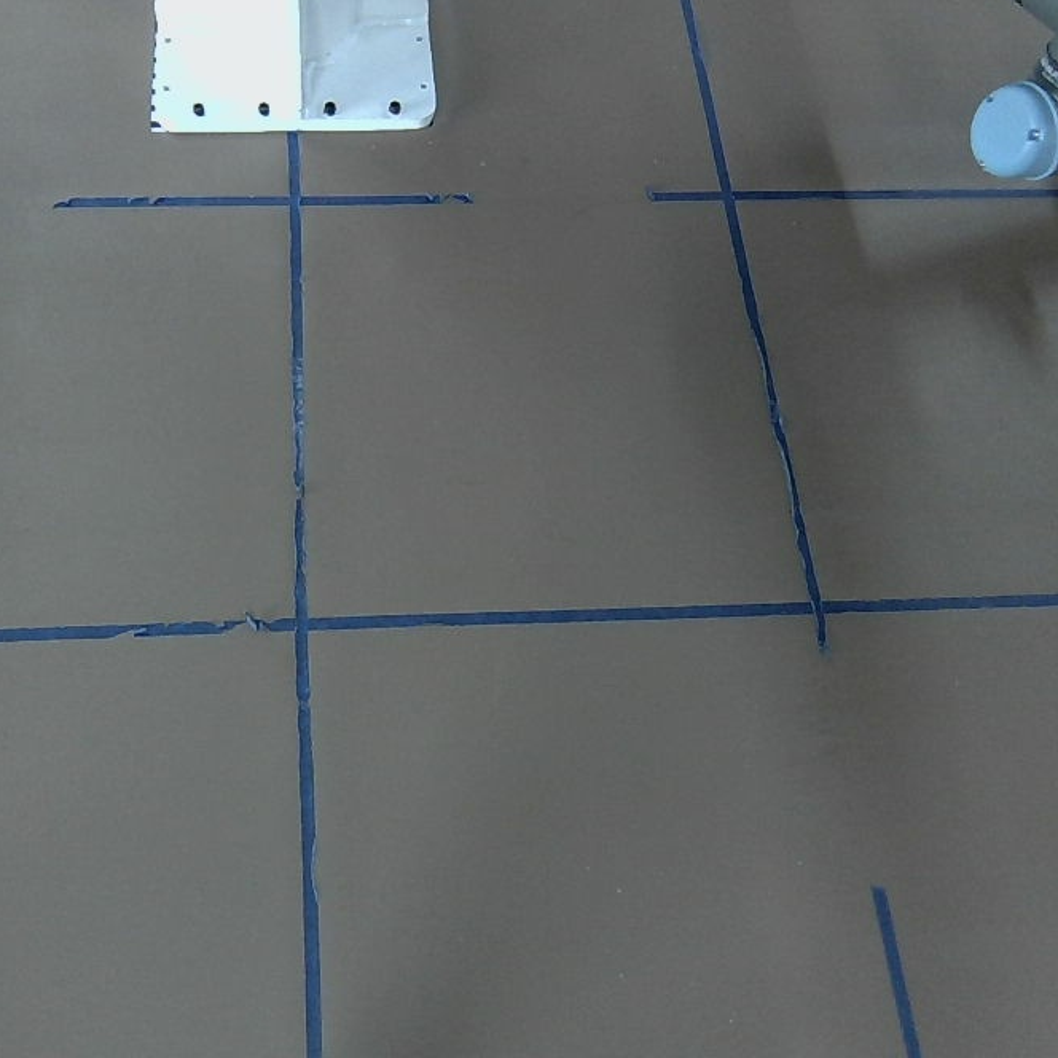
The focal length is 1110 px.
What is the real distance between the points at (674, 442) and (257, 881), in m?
0.476
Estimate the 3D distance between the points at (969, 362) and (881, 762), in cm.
37.3
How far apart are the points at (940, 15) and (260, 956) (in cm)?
110.3
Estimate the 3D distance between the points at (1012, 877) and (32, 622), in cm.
72.9
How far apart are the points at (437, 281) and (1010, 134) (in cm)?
47.6
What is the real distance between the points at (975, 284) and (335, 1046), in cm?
83.3
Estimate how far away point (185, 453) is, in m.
0.888
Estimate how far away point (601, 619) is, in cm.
84.8
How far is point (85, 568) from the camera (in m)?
0.845
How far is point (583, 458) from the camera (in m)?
0.906
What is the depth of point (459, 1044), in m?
0.723
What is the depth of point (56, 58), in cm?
105.4
